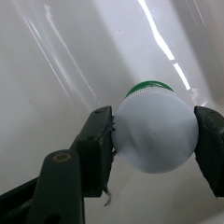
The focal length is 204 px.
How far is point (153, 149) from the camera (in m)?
0.093
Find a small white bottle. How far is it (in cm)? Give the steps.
Location: (154, 135)
Edge pixels: (120, 105), (190, 156)
Size in pixels = √((190 - 120)² + (156 - 105)²) = 87 px
Real size ≈ 3.9 cm
Depth = focal length · real size / size in pixels = 204 · 3.9 / 87 = 9.1 cm
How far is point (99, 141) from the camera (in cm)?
7.5
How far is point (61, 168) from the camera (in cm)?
6.4
